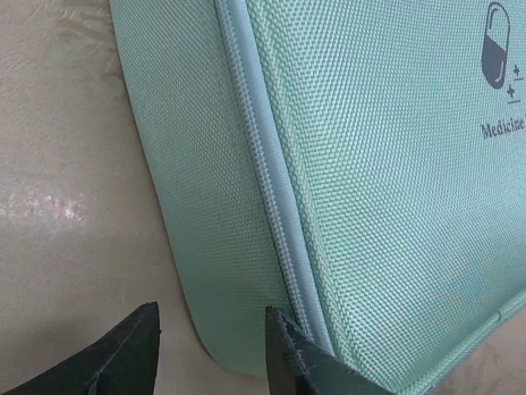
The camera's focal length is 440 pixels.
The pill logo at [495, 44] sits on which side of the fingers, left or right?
Right
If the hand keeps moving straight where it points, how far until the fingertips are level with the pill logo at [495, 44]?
4.5 inches
